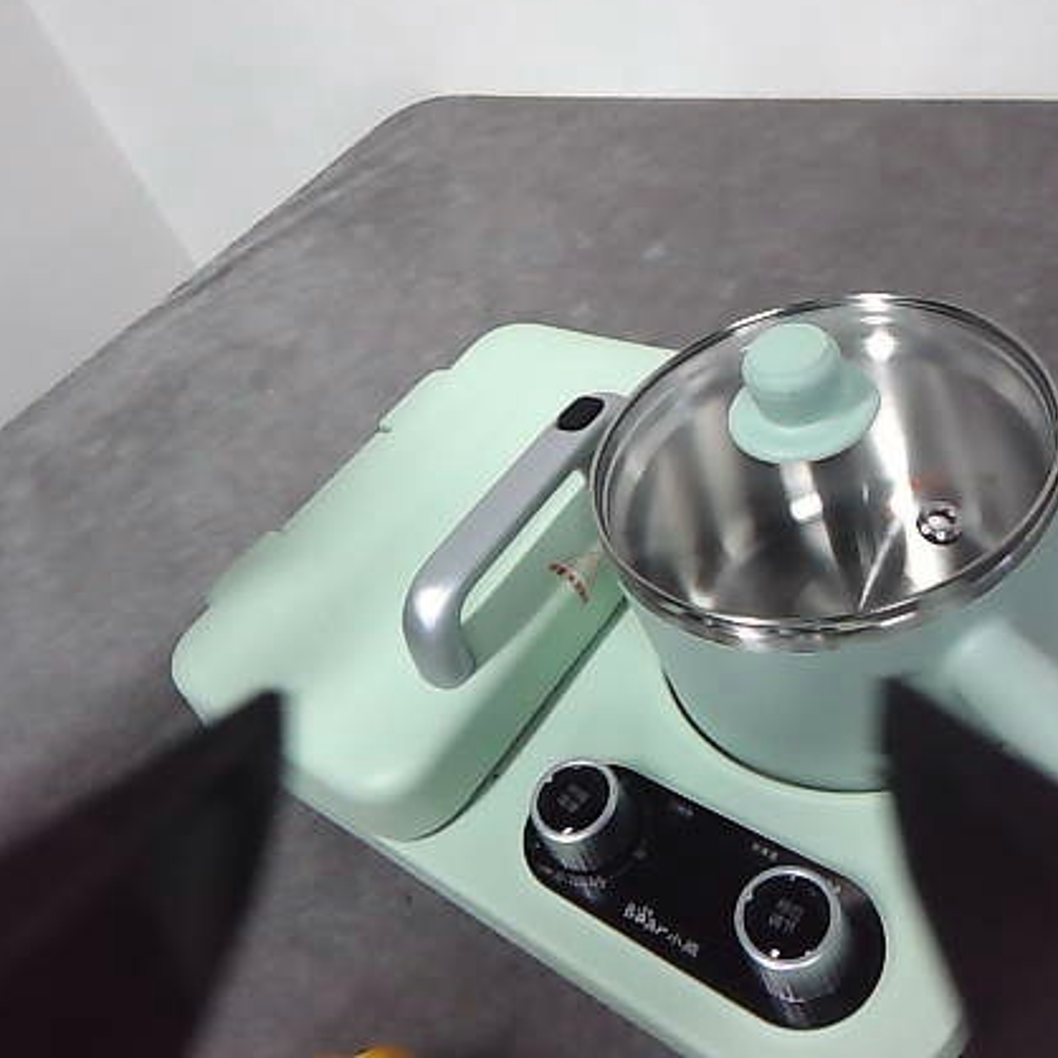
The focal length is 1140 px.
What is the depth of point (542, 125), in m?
0.995
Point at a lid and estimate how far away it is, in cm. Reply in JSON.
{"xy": [841, 464], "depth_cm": 36.9}
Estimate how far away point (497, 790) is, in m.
0.434
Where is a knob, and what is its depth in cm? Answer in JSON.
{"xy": [790, 920], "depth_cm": 34.5}
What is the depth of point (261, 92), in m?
1.306
